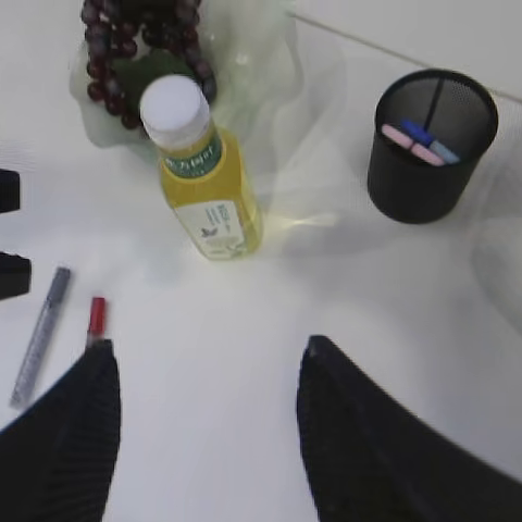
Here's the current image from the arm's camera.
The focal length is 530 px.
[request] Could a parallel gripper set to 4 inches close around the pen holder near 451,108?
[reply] yes
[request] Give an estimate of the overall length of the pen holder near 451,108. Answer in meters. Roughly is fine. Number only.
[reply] 0.12
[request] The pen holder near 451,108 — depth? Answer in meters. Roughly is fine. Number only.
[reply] 0.42
